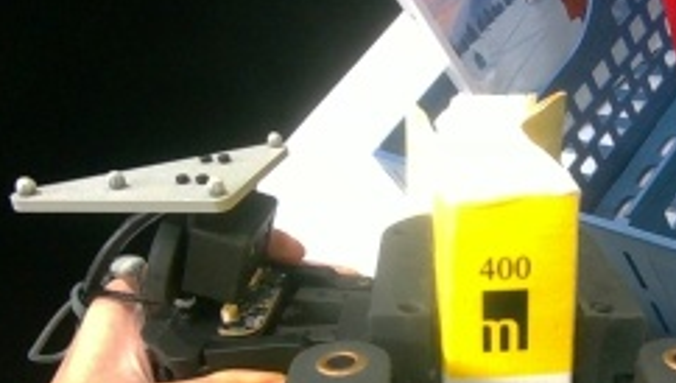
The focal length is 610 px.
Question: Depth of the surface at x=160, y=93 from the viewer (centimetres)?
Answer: About 134.7 cm

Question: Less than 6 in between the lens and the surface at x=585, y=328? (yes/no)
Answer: Yes

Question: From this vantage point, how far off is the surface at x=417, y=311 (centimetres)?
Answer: About 7.7 cm

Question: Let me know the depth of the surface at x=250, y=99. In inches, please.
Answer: About 57.5 in

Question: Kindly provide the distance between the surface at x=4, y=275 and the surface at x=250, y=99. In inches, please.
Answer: About 24.0 in

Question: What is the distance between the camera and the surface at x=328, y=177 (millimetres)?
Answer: About 545 mm

